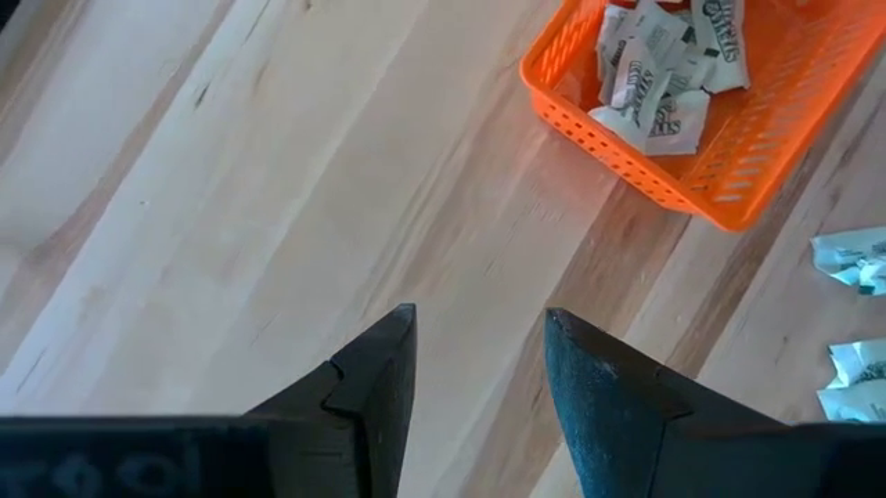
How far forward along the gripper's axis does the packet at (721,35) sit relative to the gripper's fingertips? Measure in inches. 6.1 inches.
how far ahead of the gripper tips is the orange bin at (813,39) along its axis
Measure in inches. 5.9 inches.
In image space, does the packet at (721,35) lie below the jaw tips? No.
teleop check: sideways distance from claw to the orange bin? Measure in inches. Right 6.8 inches.
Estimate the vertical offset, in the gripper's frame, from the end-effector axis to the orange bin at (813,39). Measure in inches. Up 3.2 inches.
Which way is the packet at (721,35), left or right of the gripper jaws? Right.
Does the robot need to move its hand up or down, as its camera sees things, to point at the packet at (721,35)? Up.
